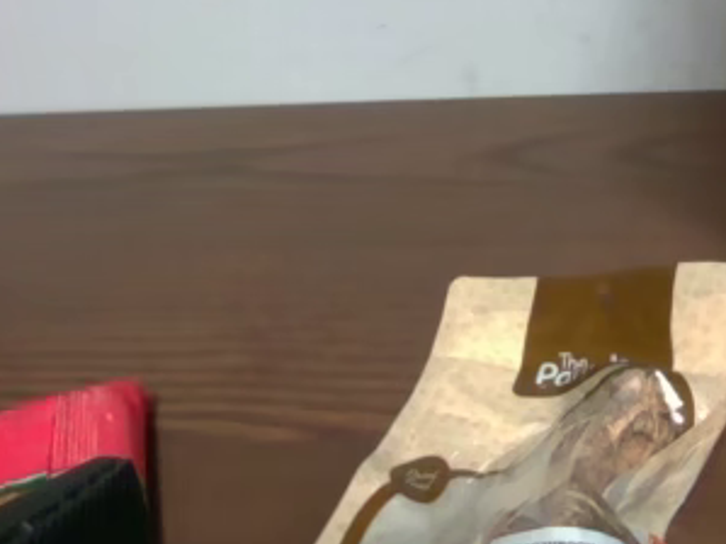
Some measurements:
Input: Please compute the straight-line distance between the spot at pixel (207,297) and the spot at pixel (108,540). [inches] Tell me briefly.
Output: Close to 13.7in.
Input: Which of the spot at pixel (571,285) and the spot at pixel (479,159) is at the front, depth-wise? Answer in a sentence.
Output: The spot at pixel (571,285) is the nearer one.
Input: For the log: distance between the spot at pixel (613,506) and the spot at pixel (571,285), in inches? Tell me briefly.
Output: Somewhere around 5.6in.
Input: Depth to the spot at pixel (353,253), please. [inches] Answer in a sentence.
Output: It's about 18.0in away.
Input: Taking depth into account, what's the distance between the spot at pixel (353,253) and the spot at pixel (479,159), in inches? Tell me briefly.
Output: Around 5.1in, point to point.
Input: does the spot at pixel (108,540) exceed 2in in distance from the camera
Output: yes
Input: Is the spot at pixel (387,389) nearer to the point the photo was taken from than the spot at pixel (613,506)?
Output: no
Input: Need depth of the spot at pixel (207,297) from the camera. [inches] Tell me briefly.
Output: About 17.5in.
